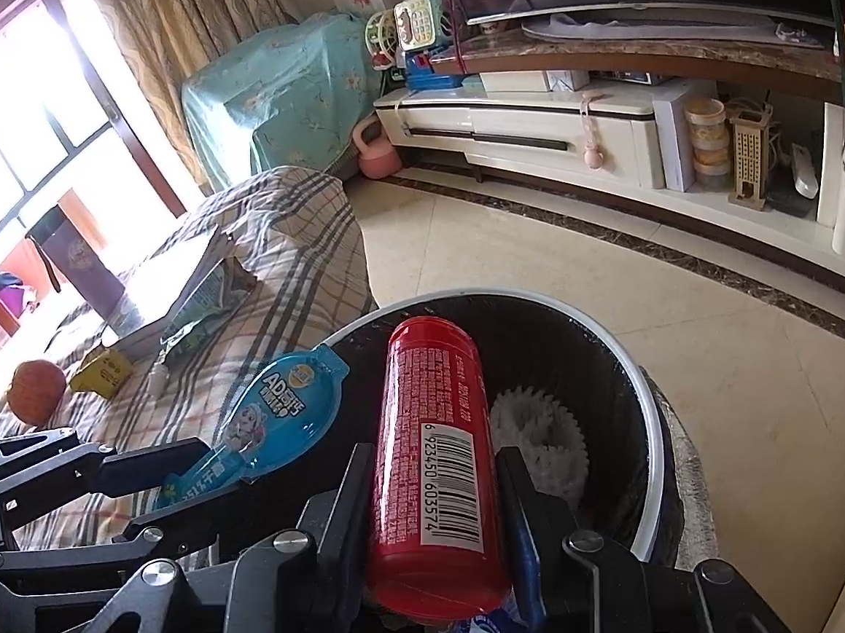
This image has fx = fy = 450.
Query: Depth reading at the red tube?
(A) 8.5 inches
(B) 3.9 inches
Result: B
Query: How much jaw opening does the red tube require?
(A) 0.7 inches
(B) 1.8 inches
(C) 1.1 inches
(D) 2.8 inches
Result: C
